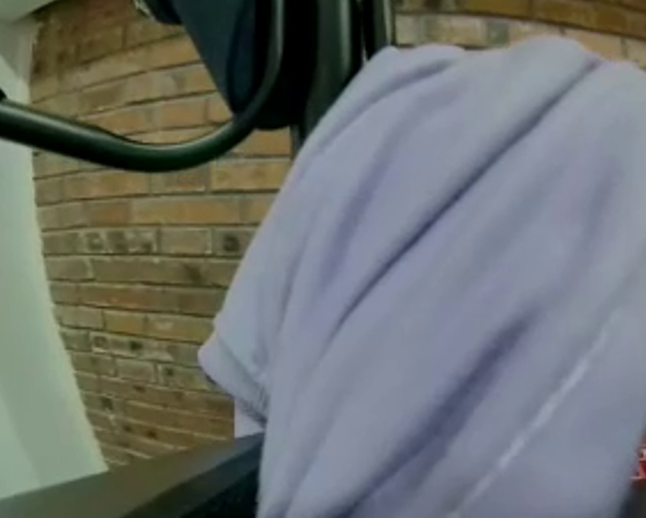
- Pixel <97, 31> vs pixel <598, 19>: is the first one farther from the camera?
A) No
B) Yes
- B
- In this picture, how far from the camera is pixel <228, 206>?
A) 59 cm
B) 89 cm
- A
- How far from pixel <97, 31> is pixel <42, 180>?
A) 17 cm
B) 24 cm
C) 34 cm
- C
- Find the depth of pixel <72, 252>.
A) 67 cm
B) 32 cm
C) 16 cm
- A
